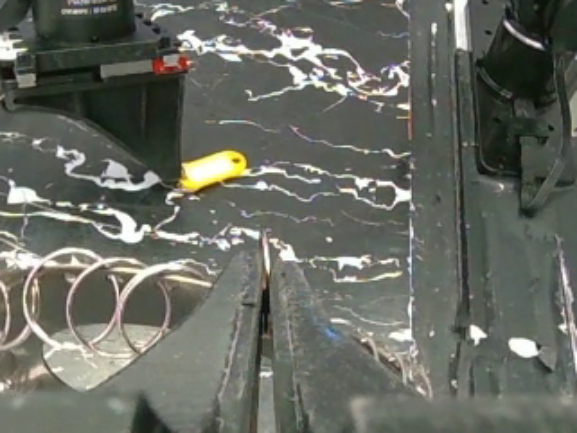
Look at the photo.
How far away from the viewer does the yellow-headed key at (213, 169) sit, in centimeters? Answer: About 47.1 cm.
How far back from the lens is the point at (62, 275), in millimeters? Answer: I'd say 422 mm.
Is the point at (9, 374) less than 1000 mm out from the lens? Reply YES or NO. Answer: YES
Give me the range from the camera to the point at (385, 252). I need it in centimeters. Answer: Its depth is about 45.5 cm.
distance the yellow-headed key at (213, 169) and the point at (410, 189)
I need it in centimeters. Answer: 13.8 cm
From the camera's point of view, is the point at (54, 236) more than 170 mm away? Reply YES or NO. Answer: YES
